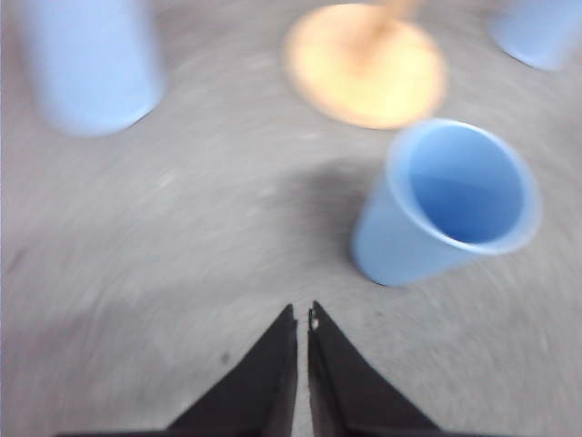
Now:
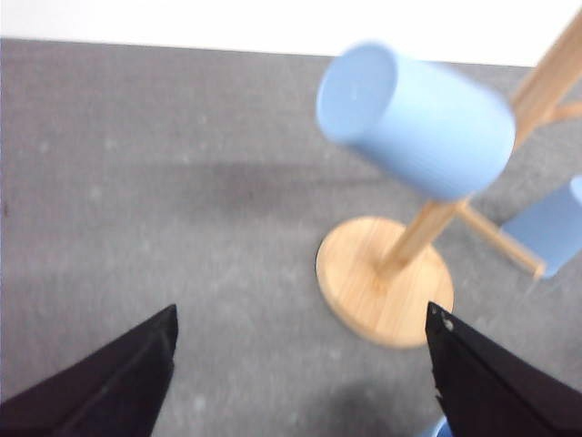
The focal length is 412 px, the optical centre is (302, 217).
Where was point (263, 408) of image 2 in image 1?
[230, 183]
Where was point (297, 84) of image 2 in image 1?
out of view
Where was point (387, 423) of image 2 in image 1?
[365, 195]
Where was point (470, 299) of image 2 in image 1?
[457, 87]
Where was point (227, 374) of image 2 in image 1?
[190, 154]
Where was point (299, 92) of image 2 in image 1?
out of view
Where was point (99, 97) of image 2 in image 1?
out of view
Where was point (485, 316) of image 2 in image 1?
[473, 101]
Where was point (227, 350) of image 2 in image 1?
[188, 133]
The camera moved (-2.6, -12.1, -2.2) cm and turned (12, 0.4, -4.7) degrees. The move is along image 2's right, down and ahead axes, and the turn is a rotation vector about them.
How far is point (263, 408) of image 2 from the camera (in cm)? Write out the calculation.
Same point in image 1: (230, 183)
Lens distortion: small
Without the rotation = (230, 183) rotated by (-12, -0.4, 4.7) degrees = (226, 264)
Shift in y = 264 - 408 = -144 px
Pixels from centre = 264 - 217 = 47 px
Depth = (focal length × move down - pixels from centre × move ahead) / shift = (412 × (-12.1) - 47 × (-2.2)) / (-144) = (-4985.2 - (-103.4)) / (-144) = -4881.8 / (-144) = 33.9 cm
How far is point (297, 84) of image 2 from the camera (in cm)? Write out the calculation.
Same point in image 1: out of view, so can't triangulate
Estimated depth ≈ 62.5 cm
